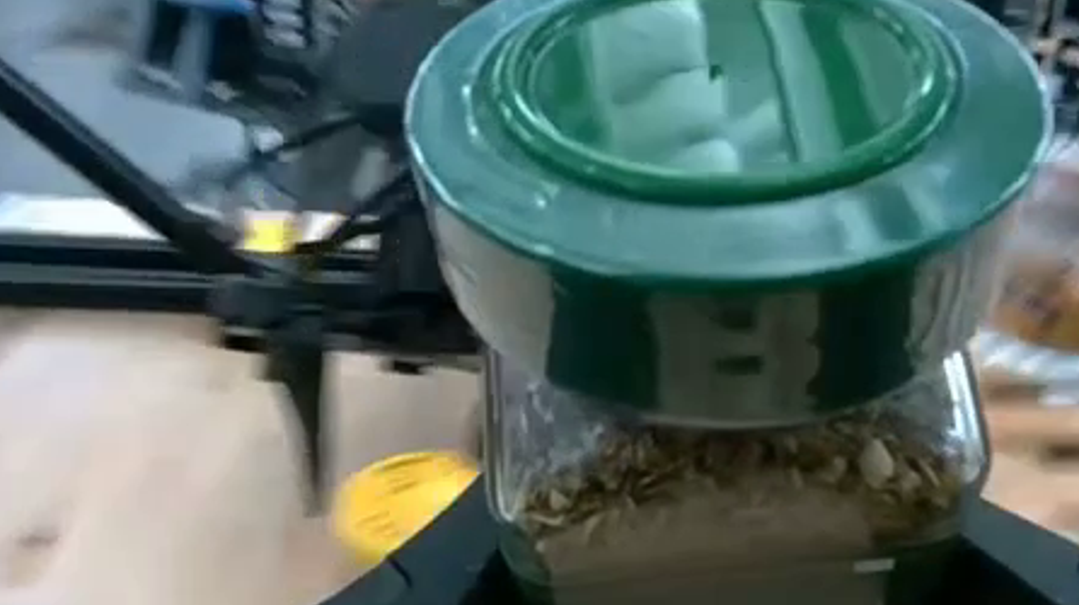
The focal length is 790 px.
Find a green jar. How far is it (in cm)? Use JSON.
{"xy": [731, 127], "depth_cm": 6.8}
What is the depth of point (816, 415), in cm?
6.4
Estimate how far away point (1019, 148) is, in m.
0.060
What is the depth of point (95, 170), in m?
0.466
